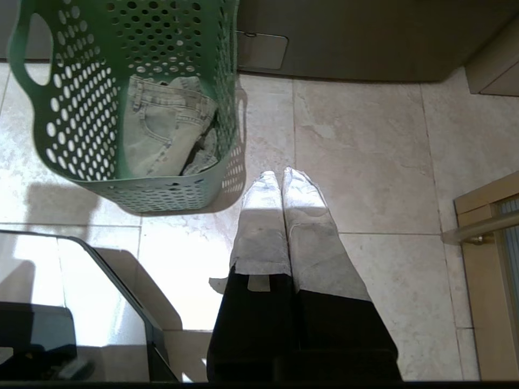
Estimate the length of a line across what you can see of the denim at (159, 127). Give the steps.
True span ≈ 17.2 cm
Opposite edges: (123, 126), (206, 130)
Apparent span = √((206 − 123)² + (130 − 126)²) = 83 px
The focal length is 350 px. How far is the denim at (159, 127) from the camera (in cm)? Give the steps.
Distance from the camera = focal length × true span / apparent span = 350 × 17.2 / 83 = 72.5 cm
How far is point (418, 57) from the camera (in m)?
0.79
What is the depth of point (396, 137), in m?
0.85
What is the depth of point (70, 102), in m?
0.55
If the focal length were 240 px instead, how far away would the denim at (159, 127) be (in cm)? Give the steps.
Distance from the camera = focal length × true span / apparent span = 240 × 17.2 / 83 = 49.7 cm
